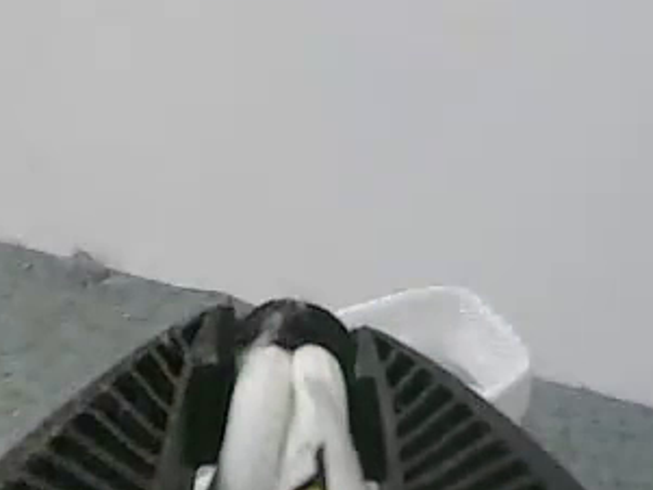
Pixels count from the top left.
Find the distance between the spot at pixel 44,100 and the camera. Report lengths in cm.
approx. 71.7 cm
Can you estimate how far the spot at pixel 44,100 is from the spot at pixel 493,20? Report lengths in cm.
approx. 34.8 cm
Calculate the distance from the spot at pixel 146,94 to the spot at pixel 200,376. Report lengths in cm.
approx. 58.0 cm
